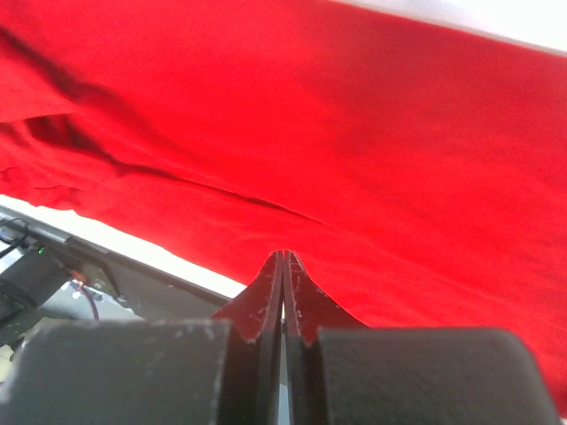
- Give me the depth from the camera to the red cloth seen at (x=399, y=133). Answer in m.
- 0.159 metres.
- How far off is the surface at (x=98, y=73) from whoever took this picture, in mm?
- 204 millimetres.
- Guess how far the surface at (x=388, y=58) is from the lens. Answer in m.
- 0.140 metres.
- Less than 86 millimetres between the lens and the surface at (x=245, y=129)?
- No.
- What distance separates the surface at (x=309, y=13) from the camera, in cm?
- 14.2 centimetres.
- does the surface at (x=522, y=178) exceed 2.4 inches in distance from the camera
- Yes.
